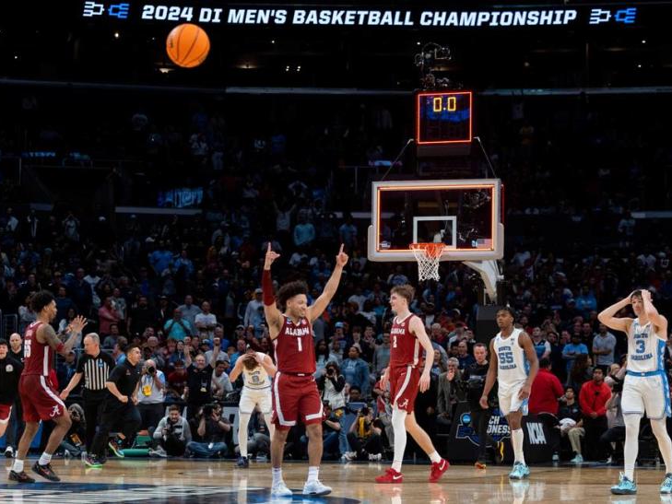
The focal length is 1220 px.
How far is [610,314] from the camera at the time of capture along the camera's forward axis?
13.6 m

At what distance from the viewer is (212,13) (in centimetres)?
3684

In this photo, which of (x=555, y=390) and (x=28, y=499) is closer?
(x=28, y=499)

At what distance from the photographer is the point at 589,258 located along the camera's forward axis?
3161 cm

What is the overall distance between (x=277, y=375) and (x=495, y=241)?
26.5ft

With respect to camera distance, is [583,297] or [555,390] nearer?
[555,390]

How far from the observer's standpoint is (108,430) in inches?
713

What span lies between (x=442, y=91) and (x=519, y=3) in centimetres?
1975

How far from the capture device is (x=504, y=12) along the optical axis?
3702 cm

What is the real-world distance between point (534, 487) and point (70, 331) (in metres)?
5.91

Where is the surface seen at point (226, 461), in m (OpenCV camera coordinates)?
(-1.85, 3.53, 20.53)

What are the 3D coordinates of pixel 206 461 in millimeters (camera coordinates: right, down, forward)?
(-2166, 3513, 20423)

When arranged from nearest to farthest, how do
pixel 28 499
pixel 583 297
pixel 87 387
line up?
pixel 28 499 < pixel 87 387 < pixel 583 297

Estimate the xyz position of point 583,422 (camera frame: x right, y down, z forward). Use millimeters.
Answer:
(4100, 2830, 20141)

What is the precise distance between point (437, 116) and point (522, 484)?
826cm

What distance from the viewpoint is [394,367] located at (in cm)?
1480

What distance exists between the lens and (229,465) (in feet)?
62.1

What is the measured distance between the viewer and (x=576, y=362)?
20.9 meters

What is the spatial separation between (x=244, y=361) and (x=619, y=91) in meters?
23.9

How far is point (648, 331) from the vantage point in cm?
1318

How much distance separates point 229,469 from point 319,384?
4.09m

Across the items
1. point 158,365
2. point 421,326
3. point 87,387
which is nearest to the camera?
point 421,326

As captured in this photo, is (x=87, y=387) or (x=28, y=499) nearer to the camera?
(x=28, y=499)
